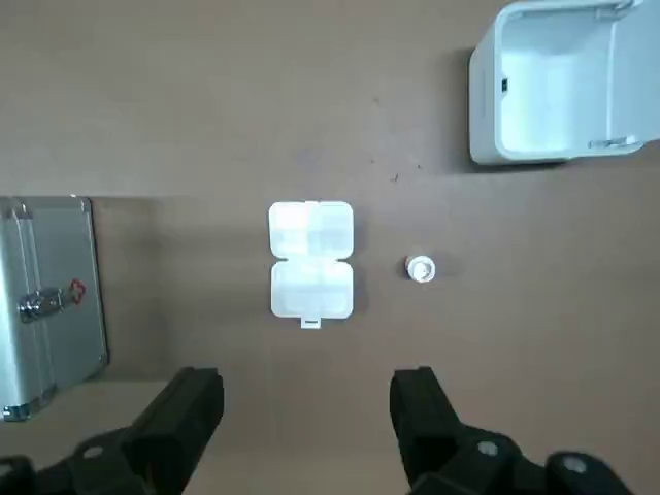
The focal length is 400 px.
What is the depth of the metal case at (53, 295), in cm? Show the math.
Real size ≈ 23.8 cm
Edge pixels: (53, 198), (53, 395)
Size in the image = 395 − 198 = 197 px
Depth = focal length × real size / size in the image = 400 × 23.8 / 197 = 48.3 cm
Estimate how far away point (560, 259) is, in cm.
52.4
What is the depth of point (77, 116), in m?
0.538
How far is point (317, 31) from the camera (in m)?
0.504
